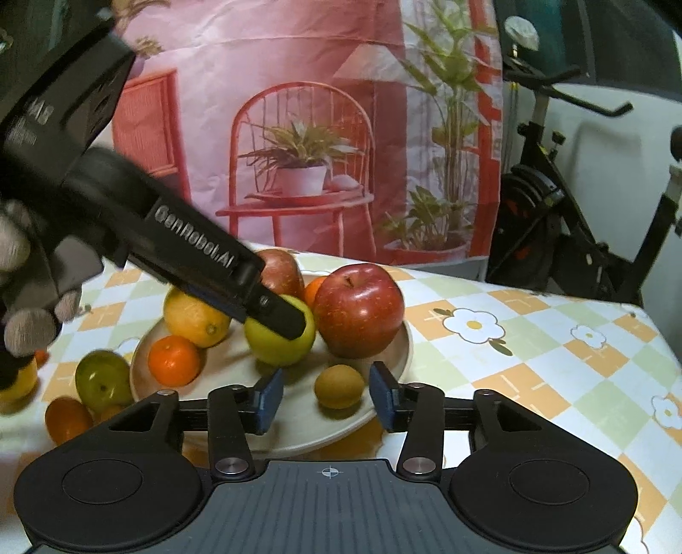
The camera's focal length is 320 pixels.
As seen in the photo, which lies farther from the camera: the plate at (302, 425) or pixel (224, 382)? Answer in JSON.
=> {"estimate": "pixel (224, 382)"}
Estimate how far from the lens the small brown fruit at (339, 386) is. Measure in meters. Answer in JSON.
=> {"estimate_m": 0.171}
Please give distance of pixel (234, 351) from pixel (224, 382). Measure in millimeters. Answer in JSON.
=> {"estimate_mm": 34}
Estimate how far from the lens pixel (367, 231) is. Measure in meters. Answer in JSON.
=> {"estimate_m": 0.977}
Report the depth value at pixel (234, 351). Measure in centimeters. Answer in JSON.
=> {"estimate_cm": 23.4}
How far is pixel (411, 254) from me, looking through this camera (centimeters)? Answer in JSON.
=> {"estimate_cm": 105.1}
